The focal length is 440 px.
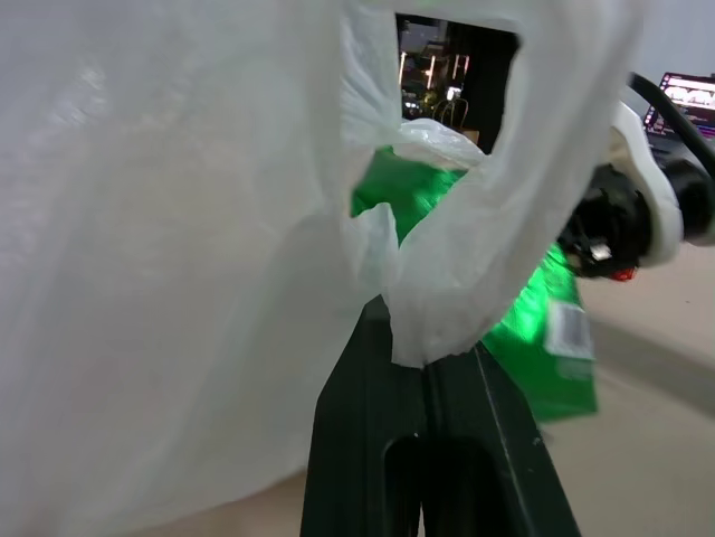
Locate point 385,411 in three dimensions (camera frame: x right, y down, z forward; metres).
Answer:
(0.004, 0.019, 0.060)

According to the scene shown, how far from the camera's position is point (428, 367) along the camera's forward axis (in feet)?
0.21

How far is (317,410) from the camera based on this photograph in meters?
0.06

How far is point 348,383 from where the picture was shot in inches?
2.52

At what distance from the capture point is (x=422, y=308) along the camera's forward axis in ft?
0.22

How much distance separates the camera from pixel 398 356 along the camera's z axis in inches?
2.63

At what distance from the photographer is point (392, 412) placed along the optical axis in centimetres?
6.0

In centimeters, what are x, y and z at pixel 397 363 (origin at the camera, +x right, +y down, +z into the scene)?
(0.6, 1.4, 6.6)

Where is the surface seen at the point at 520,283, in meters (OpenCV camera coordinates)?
(0.025, 0.002, 0.067)

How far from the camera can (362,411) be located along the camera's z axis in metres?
0.06

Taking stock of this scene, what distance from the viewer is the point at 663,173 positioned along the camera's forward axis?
20.8 centimetres

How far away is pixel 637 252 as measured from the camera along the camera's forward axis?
0.22m
